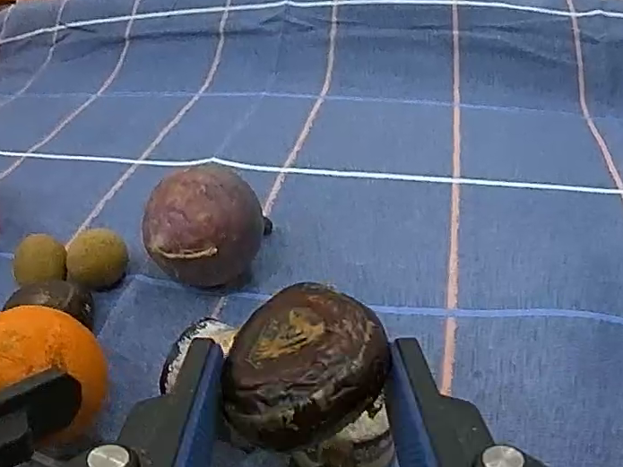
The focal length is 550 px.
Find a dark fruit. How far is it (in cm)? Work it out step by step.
Position in the image: (201, 214)
Edges: (179, 281), (227, 167)
Apparent span = sqrt((227 - 179)**2 + (281 - 167)**2) = 124 px
Physical span ~ 4.7 cm
Depth = focal length * physical span / apparent span = 550 * 4.7 / 124 = 20.8 cm
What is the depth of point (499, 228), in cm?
23.8
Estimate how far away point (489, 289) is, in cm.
20.7
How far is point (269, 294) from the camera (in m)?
0.22
